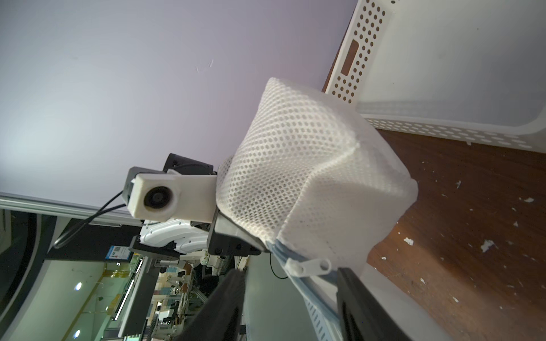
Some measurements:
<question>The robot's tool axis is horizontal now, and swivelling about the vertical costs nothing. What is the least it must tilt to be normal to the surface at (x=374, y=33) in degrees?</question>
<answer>6 deg.</answer>
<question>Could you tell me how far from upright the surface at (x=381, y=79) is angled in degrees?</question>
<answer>89 deg.</answer>
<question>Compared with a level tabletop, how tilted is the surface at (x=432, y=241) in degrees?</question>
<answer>0 deg.</answer>
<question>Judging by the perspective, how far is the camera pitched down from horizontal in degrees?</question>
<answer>20 deg.</answer>
